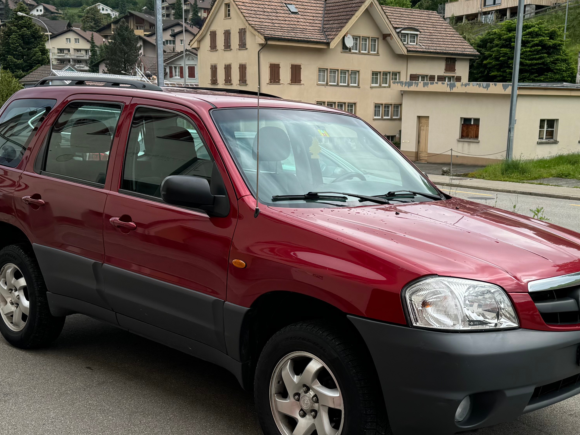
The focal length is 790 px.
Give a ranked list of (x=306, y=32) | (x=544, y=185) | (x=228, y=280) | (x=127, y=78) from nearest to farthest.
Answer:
1. (x=228, y=280)
2. (x=127, y=78)
3. (x=544, y=185)
4. (x=306, y=32)

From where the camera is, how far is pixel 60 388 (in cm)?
504

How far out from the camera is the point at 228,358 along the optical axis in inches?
163

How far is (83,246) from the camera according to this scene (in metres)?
5.06

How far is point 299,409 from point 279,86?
47.9 m

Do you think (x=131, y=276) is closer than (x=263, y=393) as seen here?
No

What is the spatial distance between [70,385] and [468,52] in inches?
2173

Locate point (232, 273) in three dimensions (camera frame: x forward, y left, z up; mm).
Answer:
(4049, 289, -284)

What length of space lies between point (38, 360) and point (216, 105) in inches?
91.8

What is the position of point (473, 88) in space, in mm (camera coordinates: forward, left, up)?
(38705, -8998, 6292)

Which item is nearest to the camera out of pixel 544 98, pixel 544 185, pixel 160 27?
pixel 160 27

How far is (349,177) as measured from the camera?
4.61 metres

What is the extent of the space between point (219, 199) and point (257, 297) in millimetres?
568

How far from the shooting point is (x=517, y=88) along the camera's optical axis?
33.0m

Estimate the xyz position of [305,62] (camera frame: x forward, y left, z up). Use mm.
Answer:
(51623, -1040, 9975)

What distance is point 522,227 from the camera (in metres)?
4.28

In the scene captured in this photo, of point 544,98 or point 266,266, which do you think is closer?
point 266,266

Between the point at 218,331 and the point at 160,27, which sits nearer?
the point at 218,331

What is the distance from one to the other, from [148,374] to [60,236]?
108 cm

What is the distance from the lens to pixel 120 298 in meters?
4.78

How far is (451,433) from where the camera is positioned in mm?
3335

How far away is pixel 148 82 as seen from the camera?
20.4 feet

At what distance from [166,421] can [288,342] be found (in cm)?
122
